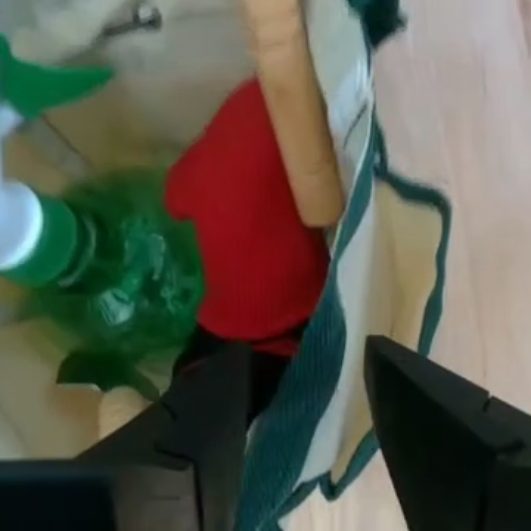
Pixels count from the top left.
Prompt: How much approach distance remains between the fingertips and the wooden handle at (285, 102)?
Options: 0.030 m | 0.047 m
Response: 0.047 m

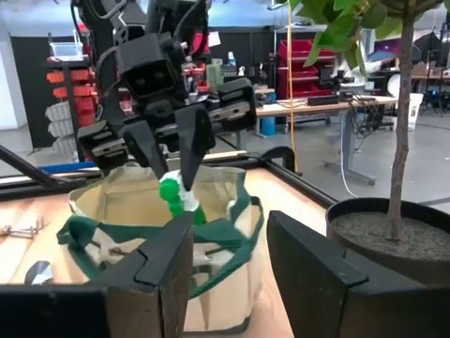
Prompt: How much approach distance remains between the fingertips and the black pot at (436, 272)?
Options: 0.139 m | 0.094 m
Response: 0.094 m

